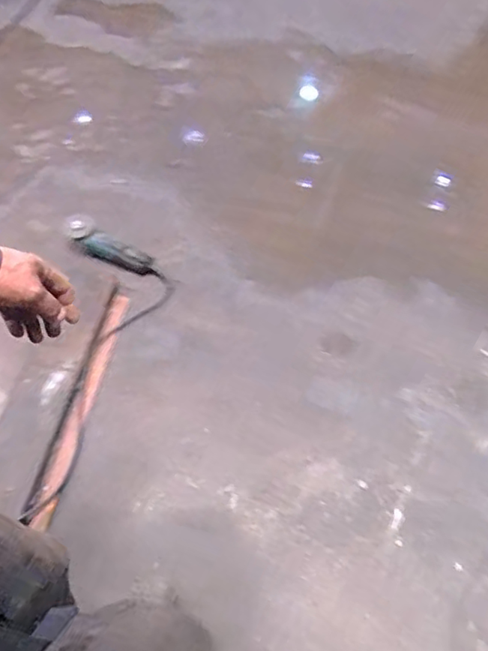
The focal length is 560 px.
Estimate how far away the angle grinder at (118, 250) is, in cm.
165.2
